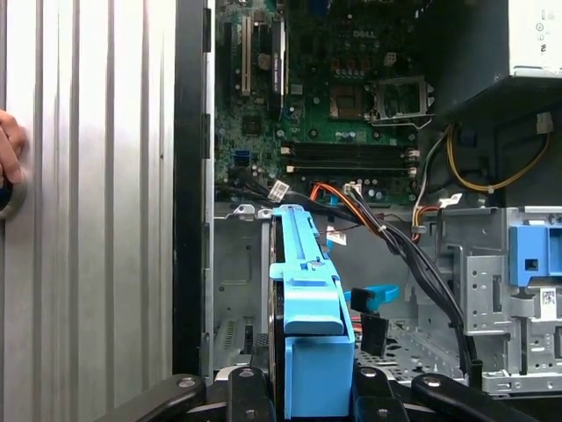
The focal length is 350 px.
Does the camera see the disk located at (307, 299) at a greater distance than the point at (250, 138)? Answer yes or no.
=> no
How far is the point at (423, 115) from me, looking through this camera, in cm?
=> about 39.0 cm
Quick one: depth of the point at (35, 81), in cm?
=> about 40.0 cm
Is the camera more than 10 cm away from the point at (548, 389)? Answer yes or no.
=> yes
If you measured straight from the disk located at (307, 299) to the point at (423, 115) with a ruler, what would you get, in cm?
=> about 35.1 cm
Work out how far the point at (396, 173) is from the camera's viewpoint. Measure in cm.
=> about 40.3 cm
